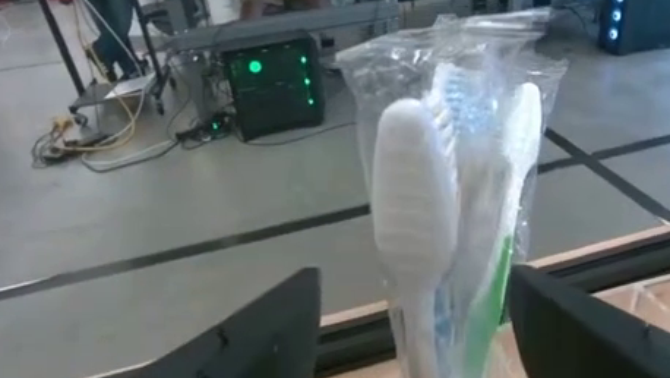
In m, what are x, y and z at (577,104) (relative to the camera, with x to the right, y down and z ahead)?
(1.398, -0.487, 2.621)

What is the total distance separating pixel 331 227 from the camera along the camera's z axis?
76.21 inches

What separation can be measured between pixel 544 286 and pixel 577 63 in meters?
3.616

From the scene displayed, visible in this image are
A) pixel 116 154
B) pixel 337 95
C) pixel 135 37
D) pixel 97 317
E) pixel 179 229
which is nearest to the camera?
pixel 97 317

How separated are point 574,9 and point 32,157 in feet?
13.241

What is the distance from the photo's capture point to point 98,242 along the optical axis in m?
2.098

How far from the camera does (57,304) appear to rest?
1.781m

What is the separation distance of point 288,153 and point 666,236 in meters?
2.356

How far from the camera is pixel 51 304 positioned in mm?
1786

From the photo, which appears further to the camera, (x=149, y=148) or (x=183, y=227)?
(x=149, y=148)

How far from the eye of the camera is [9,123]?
3.575 metres

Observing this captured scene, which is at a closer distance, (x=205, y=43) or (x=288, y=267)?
(x=288, y=267)

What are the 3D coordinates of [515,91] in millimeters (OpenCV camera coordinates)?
(63, -34, 160)

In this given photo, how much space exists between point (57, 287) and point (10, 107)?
2691 millimetres

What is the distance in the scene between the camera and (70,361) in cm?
153.1

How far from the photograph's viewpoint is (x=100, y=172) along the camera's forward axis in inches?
105.93

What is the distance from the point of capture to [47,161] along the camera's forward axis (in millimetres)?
2901

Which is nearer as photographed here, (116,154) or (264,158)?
(264,158)

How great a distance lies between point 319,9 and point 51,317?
2090 millimetres

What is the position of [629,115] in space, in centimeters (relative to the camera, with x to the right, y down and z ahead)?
(159.1, -40.1, 241.9)

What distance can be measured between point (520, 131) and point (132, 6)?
3.719 metres

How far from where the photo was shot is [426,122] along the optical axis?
13.5cm

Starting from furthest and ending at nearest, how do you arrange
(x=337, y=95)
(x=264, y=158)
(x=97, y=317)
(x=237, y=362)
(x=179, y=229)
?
1. (x=337, y=95)
2. (x=264, y=158)
3. (x=179, y=229)
4. (x=97, y=317)
5. (x=237, y=362)
